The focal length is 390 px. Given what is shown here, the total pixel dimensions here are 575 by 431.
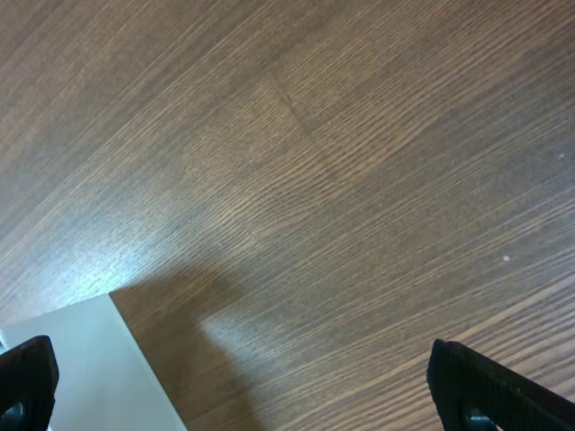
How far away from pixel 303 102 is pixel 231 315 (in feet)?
0.551

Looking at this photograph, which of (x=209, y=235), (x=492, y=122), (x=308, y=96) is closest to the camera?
(x=492, y=122)

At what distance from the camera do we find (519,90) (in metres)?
0.248

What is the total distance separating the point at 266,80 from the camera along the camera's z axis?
285mm

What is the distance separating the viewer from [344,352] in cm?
27.8

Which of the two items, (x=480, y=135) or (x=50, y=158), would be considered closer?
(x=480, y=135)

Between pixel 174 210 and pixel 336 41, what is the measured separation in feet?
0.570

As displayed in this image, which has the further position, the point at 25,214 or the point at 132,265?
the point at 25,214

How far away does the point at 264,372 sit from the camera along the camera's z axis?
0.293 meters

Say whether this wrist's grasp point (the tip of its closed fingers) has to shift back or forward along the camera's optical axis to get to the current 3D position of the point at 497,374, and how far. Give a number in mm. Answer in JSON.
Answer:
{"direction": "back", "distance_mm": 18}

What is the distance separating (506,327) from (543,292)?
0.099 feet

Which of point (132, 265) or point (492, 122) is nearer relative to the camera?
point (492, 122)

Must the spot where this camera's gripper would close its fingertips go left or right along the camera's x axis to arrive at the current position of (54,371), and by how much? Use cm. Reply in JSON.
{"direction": "left", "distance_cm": 4.9}

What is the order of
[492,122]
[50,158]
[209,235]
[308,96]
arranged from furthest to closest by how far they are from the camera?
[50,158]
[209,235]
[308,96]
[492,122]

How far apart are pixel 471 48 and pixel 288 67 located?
0.118 m

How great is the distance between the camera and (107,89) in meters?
0.317

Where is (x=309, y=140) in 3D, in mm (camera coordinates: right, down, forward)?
(15, -53, 279)

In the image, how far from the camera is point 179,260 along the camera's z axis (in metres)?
0.306

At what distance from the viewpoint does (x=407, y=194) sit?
26.5 cm

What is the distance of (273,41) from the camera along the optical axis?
0.282 m

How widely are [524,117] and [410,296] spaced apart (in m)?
0.131

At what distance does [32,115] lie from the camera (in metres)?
0.337

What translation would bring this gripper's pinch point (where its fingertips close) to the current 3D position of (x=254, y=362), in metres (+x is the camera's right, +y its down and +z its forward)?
(-0.017, 0.077, 0.200)

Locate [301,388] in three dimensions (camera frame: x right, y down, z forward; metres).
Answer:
(0.010, 0.127, 0.287)

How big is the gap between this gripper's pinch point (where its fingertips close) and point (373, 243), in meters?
0.189

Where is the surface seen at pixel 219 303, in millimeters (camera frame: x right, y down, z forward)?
(-53, 68, 299)

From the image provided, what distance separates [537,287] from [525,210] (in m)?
0.048
